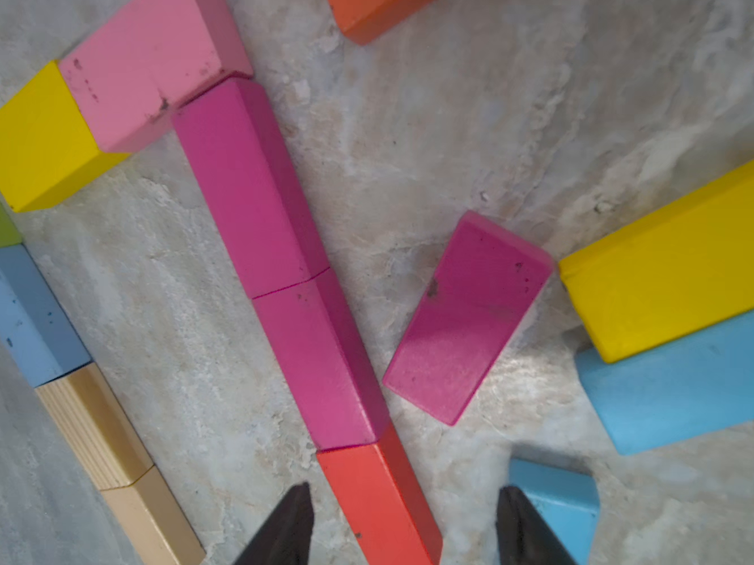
Prompt: Please estimate how far the pink block at (164, 48) lies from the orange block at (368, 473). Report lengths in millimetres. Reply in plain English.
Response: That's roughly 148 mm.

Prompt: Quick one: is the magenta block at (304, 315) under 43 mm wide?
Response: Yes.

Prompt: How long is the magenta block at (304, 315) please? Report lengths in millimetres. Reply in plain English.
Response: 59 mm end to end.

